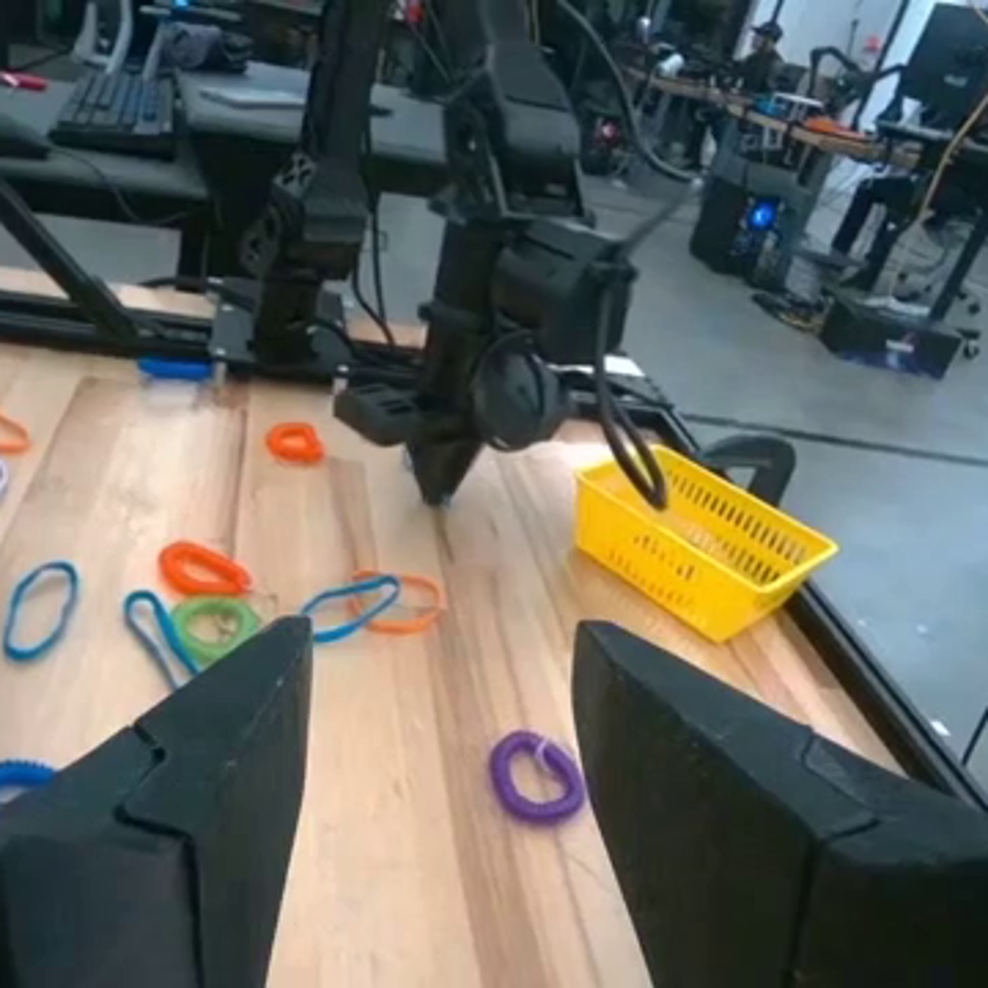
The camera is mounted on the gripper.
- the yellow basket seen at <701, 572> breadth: 0.150 meters
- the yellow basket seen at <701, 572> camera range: 0.562 meters
